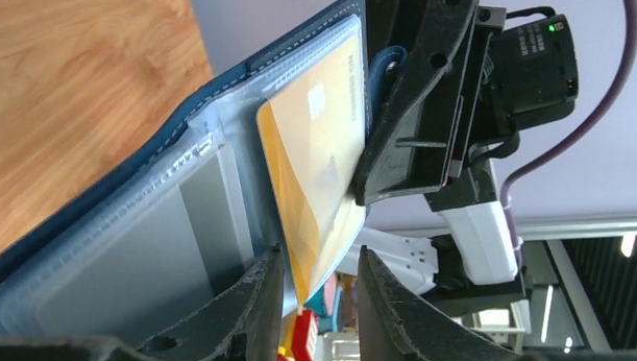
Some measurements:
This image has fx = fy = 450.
nearer item, the point at x=128, y=118 vs the point at x=305, y=201:
The point at x=305, y=201
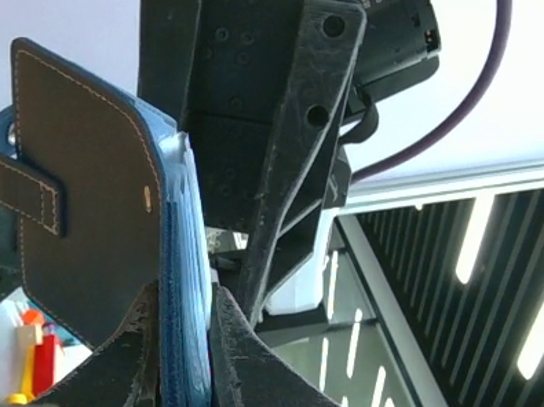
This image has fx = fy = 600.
nearer item, the point at x=189, y=274 vs the point at x=453, y=253:
The point at x=189, y=274
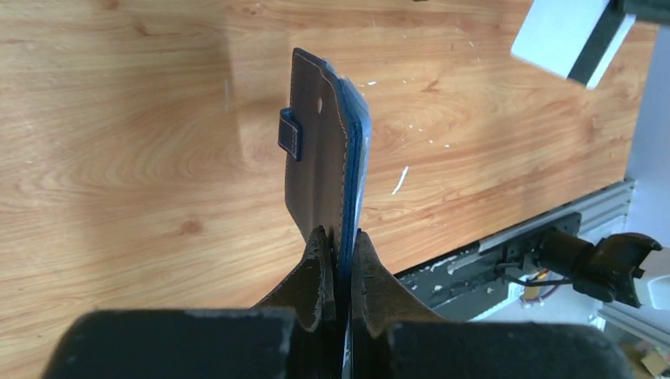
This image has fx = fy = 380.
nearer item, the point at x=105, y=11 vs the point at x=337, y=209:
The point at x=337, y=209
